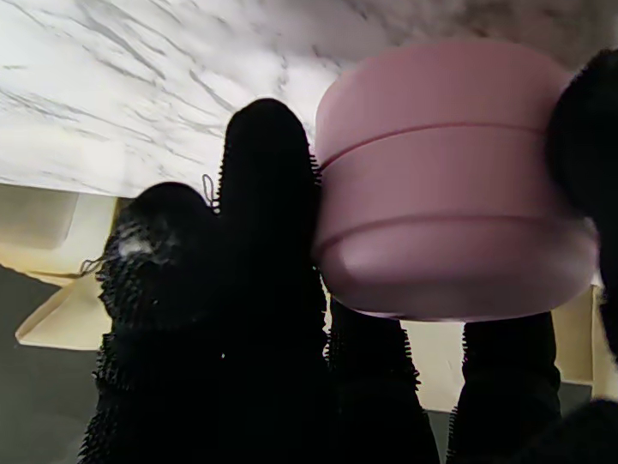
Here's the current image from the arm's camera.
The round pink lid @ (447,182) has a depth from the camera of 8 centimeters.
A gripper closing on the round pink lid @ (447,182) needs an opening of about 4 centimeters.
